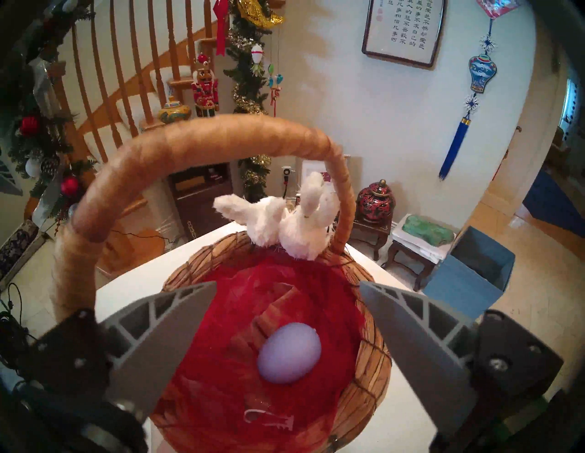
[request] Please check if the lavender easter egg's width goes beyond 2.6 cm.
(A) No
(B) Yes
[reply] B
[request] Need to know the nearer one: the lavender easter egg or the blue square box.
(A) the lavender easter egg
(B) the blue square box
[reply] A
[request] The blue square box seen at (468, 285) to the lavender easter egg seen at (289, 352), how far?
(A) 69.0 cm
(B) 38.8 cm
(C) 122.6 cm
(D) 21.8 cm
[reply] C
